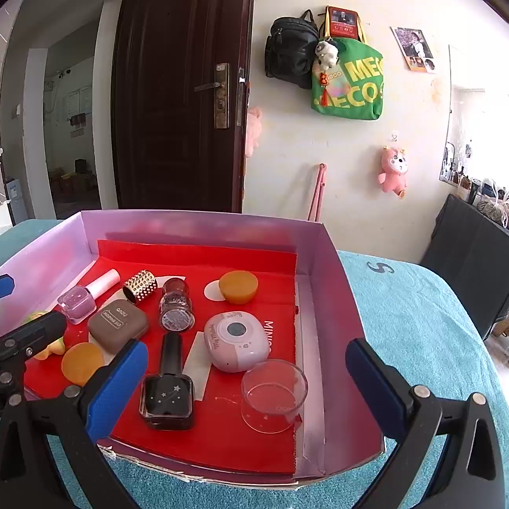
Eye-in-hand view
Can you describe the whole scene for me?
A shallow pinkish-purple box with a red lining holds nail polish bottles, small rounded cases and a clear cup, and it rests on a blue-green cloth. Dark gripper arms reach in from the lower edges of the view. Behind the box are a dark brown door and a pale wall with hanging bags and a pink plush toy.

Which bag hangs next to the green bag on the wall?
A black backpack

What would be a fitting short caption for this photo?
Small cosmetics in an open box

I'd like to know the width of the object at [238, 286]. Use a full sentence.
The real width of the object at [238, 286] is roughly 0.036 metres.

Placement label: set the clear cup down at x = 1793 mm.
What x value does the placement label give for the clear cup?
The label gives an x value of 1793 mm.

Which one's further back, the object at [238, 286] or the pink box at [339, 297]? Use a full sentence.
When the object at [238, 286] and the pink box at [339, 297] are compared by camera distance, the farther is the object at [238, 286].

